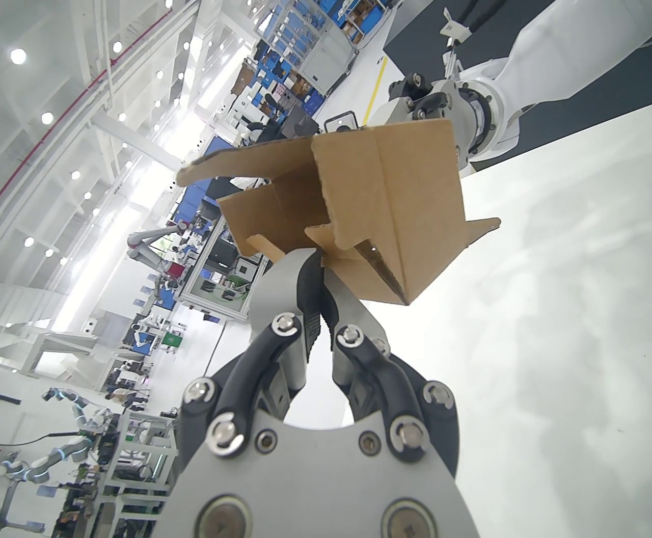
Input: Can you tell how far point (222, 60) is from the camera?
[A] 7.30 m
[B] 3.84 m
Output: A
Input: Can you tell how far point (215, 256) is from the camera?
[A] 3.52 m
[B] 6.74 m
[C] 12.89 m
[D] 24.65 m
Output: A
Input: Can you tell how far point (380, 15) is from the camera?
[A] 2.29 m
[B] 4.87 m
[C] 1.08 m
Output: B
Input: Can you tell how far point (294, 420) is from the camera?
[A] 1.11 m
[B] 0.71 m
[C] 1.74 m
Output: C
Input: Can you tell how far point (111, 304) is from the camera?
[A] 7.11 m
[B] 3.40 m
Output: A
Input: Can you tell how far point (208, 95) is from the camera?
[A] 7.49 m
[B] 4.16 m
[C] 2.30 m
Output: A
